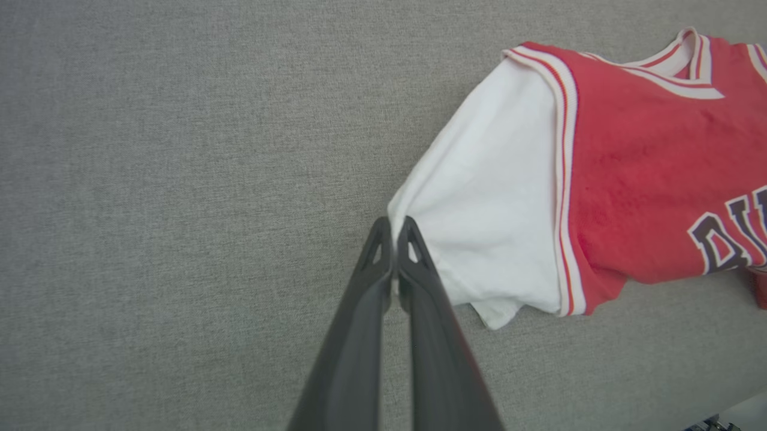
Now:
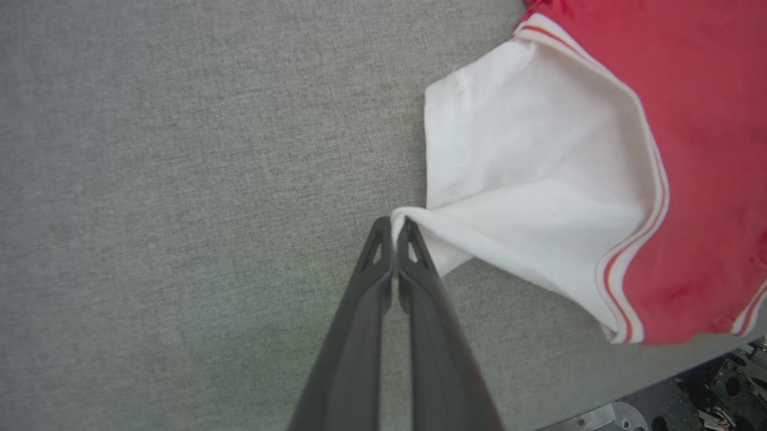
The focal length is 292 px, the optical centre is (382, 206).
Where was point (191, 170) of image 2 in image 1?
[217, 289]
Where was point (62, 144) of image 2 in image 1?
[117, 262]
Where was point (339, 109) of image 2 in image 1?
[334, 246]
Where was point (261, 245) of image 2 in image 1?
[265, 351]
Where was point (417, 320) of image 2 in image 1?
on the gripper
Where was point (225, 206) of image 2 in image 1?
[240, 319]
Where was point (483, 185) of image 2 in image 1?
hidden
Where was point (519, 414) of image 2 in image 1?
out of view
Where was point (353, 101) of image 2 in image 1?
[345, 240]
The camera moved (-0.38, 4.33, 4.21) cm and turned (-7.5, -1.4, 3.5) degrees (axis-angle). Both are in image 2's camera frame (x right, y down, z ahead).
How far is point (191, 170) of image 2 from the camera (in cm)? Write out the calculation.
Match in image 1: (217, 289)
Lens distortion: small
With the camera's turn undone = (217, 289) rotated by (7.5, 1.4, -3.5) degrees = (235, 257)
Shift in y = 257 - 170 = 87 px
Pixels from centre = 257 - 206 = 51 px
Depth = (focal length · move down - pixels from centre · move ahead) / shift = (292 · 4.33 - 51 · 4.21) / 87 = (1264.36 - 214.71) / 87 = 1049.65 / 87 = 12.1 cm
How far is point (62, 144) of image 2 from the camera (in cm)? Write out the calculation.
Match in image 1: (117, 262)
Lens distortion: too large to triangulate
Depth by eye ≈ 11.2 cm
